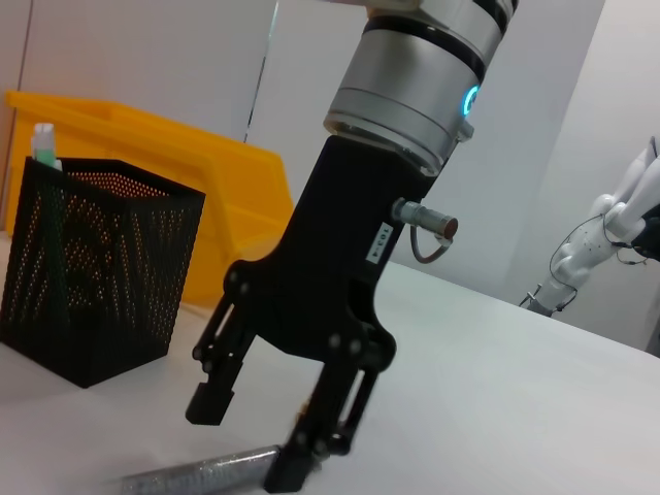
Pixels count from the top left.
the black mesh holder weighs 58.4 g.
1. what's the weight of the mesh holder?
58.4 g
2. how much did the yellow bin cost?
can't tell from the photo
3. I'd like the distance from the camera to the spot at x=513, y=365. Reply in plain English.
That's 573 millimetres.
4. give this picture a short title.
robot gripper at a white table
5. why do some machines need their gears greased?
grease cuts down friction and wear so the gears run smoothly and last longer.
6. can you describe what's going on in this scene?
a silver and black robot arm with a two-fingered gripper reaches down over a white table, near a blurry silvery object. a black mesh holder and a yellow bin stand on the left. another robot arm, mostly white, is in the background on the right.
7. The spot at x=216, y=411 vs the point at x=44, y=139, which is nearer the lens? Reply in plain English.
The spot at x=216, y=411 is in front.
